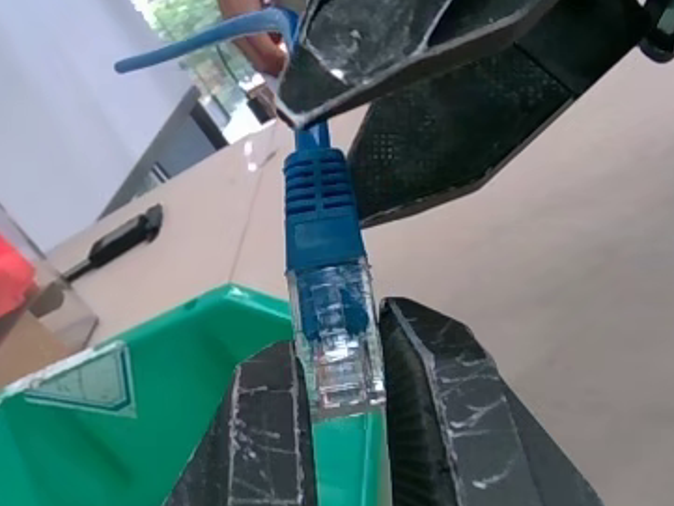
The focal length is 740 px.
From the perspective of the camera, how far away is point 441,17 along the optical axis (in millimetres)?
87

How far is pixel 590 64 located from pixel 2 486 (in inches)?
10.37

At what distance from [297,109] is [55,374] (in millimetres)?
236

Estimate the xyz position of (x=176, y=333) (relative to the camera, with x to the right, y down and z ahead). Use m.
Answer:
(-0.060, 0.030, 0.272)

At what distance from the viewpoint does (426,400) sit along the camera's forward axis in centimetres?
7.4

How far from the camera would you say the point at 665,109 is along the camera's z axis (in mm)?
328

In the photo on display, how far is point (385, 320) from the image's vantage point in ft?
0.32

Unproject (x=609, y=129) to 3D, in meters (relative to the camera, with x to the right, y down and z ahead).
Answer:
(0.118, -0.053, 0.338)

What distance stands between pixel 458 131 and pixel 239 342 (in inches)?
5.81

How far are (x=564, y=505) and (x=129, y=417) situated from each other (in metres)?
0.26

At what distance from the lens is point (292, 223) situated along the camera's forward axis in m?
0.11

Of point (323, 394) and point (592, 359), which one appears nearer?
point (323, 394)

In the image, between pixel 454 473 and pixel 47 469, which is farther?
pixel 47 469

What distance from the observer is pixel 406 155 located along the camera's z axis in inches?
5.76

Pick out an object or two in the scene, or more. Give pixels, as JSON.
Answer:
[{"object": "clear plug", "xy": [333, 340]}]

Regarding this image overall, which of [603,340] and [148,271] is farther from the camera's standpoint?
[148,271]

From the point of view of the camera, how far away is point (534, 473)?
6.5 cm

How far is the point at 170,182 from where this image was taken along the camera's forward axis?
0.70 meters
